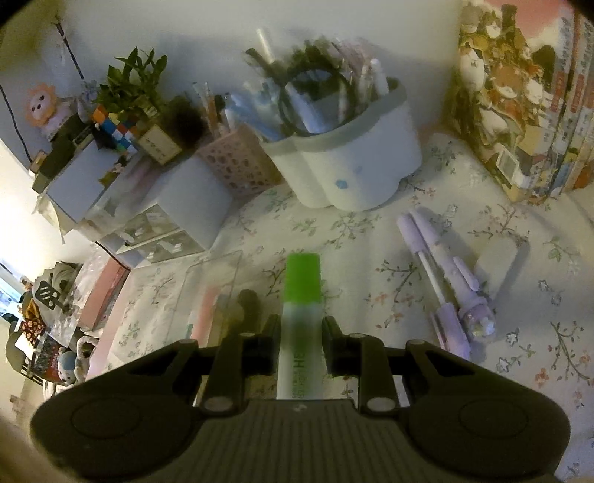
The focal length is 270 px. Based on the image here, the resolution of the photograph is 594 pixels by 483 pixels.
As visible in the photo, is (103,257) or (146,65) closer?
(146,65)

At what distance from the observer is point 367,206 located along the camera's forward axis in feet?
0.804

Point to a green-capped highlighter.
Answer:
(302,297)

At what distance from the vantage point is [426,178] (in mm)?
241

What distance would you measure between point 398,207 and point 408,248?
1.90 inches

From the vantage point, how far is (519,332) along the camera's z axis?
128mm

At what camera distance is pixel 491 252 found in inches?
6.30

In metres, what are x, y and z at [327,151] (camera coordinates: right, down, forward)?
(0.022, -0.084, 0.206)

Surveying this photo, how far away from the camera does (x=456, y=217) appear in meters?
0.201

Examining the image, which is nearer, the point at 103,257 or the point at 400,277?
the point at 400,277

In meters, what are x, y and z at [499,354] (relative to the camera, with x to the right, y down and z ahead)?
(0.122, 0.058, 0.129)

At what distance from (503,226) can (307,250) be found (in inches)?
7.04

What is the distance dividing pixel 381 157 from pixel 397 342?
0.484 feet

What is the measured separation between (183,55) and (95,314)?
0.595m

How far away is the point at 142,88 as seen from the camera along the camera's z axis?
26.9 cm

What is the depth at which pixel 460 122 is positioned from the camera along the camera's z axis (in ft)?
0.801

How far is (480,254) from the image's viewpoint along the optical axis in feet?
0.538
